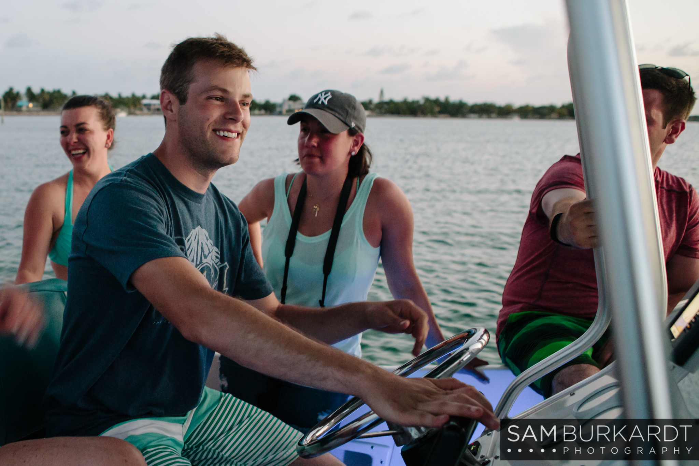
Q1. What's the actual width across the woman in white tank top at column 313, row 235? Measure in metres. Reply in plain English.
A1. 0.47 m or so.

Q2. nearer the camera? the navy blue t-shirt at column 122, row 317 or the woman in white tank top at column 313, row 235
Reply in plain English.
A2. The closer one is the navy blue t-shirt.

